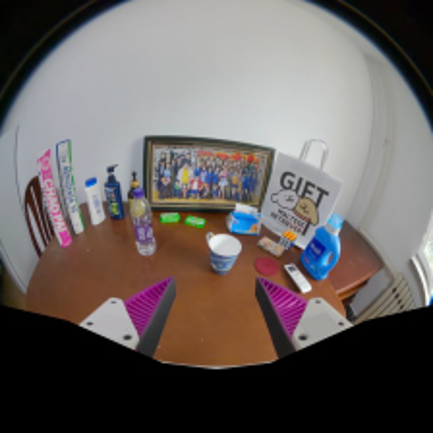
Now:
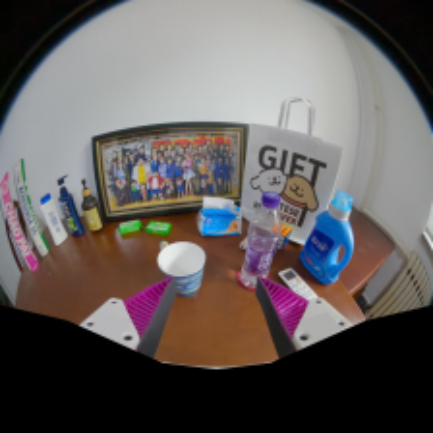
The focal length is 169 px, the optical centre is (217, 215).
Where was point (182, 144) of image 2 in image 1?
[222, 157]
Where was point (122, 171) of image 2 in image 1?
[169, 170]
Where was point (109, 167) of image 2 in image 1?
[156, 165]
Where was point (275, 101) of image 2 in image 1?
[298, 130]
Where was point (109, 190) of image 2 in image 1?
[153, 184]
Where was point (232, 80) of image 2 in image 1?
[267, 108]
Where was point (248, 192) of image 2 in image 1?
[268, 204]
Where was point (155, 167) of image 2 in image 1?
[197, 172]
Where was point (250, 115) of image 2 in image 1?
[278, 140]
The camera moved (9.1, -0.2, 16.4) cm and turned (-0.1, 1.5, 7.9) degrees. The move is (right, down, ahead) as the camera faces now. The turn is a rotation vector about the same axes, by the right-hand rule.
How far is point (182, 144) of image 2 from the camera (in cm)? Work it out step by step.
Match in image 1: (222, 157)
Lens distortion: too large to triangulate
Depth by eye ≈ 56.8 cm
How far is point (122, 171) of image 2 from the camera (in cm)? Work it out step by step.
Match in image 1: (169, 170)
Lens distortion: too large to triangulate
Depth by eye ≈ 53.6 cm
